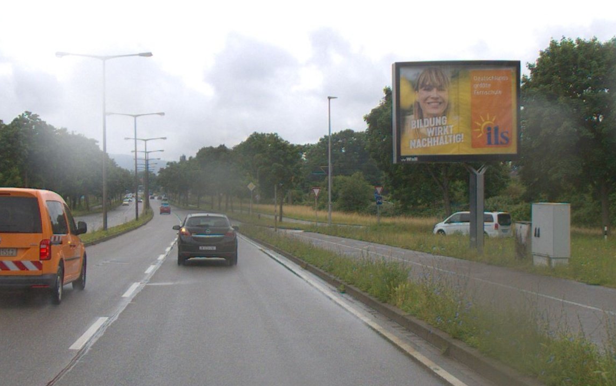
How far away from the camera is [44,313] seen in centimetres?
1235

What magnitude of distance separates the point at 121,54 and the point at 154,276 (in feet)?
111

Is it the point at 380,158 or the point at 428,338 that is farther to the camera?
the point at 380,158

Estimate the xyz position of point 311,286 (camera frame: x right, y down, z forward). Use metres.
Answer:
(0.07, 1.78, 17.57)

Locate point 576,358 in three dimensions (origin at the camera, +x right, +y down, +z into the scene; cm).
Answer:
(215, 127, 716)

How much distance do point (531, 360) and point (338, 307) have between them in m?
6.46

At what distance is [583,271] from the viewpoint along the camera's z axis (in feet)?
55.6

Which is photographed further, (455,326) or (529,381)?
(455,326)

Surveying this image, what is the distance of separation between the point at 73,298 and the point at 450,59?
53.2 feet

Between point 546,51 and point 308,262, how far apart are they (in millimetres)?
38561

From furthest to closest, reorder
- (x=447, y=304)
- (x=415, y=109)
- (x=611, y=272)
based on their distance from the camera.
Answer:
(x=415, y=109) > (x=611, y=272) > (x=447, y=304)

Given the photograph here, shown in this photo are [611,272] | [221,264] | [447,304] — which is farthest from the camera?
[221,264]

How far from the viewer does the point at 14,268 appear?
12.3 meters

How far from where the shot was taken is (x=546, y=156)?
178 ft

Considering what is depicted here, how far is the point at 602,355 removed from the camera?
697 cm

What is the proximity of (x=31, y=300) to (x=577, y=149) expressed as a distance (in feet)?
153

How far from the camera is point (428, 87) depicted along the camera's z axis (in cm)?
2611

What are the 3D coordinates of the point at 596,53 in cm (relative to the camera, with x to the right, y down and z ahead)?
(1755, -808, 5497)

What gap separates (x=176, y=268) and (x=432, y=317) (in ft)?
38.5

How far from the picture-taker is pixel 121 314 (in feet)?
40.3

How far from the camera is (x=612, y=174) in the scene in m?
61.6

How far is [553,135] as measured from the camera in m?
53.4

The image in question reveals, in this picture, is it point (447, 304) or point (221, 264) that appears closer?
point (447, 304)
